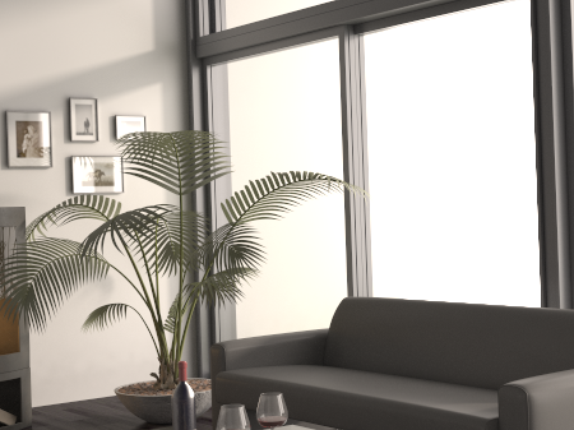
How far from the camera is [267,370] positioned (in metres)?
5.32

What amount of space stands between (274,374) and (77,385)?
8.17ft

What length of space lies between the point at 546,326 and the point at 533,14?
1488 millimetres

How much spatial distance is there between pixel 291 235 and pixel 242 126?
0.88 meters

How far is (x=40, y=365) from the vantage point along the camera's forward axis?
7.14m

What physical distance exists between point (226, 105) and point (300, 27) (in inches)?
50.5

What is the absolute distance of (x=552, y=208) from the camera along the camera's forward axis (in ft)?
16.8

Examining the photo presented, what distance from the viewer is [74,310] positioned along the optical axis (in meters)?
7.28

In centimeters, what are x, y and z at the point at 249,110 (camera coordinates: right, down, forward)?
(-27, -75, 806)

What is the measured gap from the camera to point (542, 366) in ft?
15.0

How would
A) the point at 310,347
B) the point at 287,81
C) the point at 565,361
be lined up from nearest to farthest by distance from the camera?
the point at 565,361 < the point at 310,347 < the point at 287,81

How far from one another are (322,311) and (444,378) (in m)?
3.42

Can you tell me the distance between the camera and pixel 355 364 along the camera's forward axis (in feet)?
18.2

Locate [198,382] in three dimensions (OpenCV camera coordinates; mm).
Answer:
(-514, 974, 6643)

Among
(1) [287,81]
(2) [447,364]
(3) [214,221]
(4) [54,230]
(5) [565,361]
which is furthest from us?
(1) [287,81]

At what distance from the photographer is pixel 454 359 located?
16.3 feet

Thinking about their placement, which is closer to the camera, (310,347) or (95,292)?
(310,347)

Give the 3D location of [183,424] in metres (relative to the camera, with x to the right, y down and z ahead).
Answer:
(-0.38, 0.77, 4.19)

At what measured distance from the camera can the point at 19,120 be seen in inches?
278

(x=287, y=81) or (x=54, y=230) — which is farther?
(x=287, y=81)

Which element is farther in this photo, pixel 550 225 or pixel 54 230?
pixel 54 230

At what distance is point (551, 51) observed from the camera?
509cm

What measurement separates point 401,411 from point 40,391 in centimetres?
348
